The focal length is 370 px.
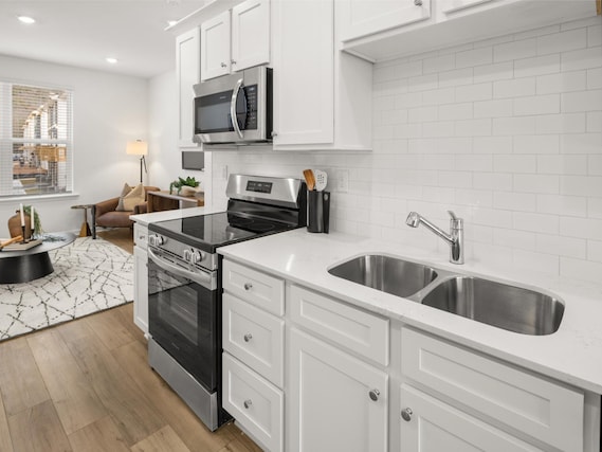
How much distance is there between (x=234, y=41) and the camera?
222cm

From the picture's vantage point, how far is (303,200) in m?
2.20

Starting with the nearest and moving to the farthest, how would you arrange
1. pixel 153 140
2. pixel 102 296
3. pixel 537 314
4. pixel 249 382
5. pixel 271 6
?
pixel 537 314 < pixel 249 382 < pixel 271 6 < pixel 102 296 < pixel 153 140

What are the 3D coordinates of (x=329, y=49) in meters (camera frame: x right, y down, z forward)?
(0.13, -0.82, 1.72)

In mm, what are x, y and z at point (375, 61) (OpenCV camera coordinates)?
(379, -837, 1872)

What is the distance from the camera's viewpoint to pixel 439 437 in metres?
1.01

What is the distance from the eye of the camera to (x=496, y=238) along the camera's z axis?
1529 millimetres

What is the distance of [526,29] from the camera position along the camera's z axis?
1.39m

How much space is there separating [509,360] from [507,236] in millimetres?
799

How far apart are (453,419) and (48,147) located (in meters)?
6.91

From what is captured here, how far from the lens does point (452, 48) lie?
63.1 inches

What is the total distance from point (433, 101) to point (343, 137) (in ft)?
1.44

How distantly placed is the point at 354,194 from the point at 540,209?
905mm

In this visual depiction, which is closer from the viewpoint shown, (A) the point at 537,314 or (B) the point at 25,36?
(A) the point at 537,314

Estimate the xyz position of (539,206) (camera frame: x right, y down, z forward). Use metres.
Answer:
(0.93, -0.07, 1.41)

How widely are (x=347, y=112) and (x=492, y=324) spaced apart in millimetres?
1118

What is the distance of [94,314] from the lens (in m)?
3.23

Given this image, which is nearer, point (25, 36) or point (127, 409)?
point (127, 409)

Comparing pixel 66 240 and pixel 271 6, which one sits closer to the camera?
pixel 271 6

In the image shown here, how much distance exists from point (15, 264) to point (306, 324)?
12.8 feet

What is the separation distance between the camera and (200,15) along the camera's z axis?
8.06ft

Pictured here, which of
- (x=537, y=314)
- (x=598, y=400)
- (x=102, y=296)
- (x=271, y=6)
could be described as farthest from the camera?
(x=102, y=296)

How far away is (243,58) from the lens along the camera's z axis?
216cm
